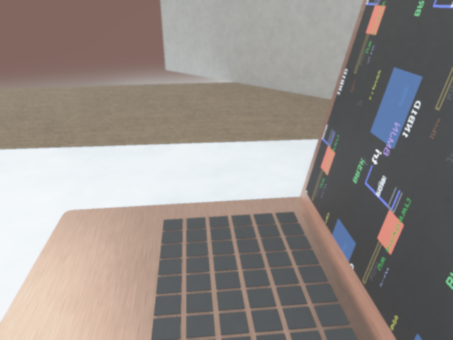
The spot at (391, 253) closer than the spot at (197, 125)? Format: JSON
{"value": true}
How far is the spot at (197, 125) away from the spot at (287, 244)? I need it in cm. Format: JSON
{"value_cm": 257.3}
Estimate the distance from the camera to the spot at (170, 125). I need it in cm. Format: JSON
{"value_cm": 286.5}
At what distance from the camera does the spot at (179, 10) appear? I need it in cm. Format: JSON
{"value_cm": 457.4}
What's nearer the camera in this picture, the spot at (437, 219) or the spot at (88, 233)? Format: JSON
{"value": "spot at (437, 219)"}
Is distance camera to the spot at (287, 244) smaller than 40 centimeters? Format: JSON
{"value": true}
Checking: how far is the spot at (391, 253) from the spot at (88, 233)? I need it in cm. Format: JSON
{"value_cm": 22.4}
